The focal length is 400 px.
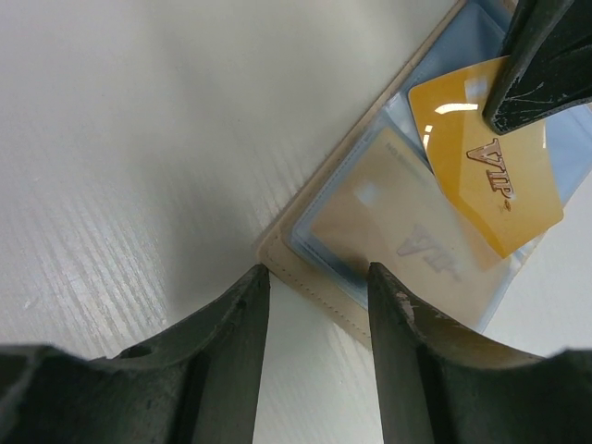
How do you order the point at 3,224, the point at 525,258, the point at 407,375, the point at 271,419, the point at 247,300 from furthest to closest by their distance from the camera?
the point at 525,258
the point at 271,419
the point at 3,224
the point at 247,300
the point at 407,375

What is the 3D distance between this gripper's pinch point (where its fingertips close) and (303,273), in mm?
5

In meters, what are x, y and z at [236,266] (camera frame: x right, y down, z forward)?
(-0.022, 0.017, 0.151)

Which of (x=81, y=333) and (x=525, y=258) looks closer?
(x=81, y=333)

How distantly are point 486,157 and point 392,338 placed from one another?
0.105 metres

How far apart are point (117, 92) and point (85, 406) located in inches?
4.86

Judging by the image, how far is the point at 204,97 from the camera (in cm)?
14.6

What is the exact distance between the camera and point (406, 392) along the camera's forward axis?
0.078 metres

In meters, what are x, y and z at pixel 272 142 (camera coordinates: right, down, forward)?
(-0.009, -0.030, 0.153)

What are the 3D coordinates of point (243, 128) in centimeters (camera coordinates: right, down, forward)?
(-1.9, -3.5, 15.0)

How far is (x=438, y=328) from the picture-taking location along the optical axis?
0.084m

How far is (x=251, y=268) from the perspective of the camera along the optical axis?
0.140 meters

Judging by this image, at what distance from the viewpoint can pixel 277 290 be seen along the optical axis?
15.5 cm

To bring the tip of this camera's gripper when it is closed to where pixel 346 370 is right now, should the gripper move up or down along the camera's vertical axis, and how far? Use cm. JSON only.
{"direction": "down", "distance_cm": 4.2}

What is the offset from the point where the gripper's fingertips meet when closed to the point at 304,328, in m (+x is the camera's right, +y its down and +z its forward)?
(-0.005, 0.023, 0.009)

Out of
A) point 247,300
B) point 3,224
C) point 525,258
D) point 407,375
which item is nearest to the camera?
point 407,375

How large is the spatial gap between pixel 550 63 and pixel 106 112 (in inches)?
5.87

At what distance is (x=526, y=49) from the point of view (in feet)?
0.412

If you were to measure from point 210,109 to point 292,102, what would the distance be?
3.1cm

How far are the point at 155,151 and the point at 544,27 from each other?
132 mm

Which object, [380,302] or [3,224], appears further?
[3,224]

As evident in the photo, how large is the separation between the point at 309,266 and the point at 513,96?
0.098 metres

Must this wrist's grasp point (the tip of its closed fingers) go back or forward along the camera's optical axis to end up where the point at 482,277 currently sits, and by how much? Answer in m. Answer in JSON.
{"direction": "forward", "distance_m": 0.019}

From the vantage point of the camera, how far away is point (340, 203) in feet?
0.491

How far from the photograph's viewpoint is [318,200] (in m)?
0.147

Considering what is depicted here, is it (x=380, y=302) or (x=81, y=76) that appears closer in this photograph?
(x=380, y=302)

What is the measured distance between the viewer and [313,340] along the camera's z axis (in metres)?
0.159
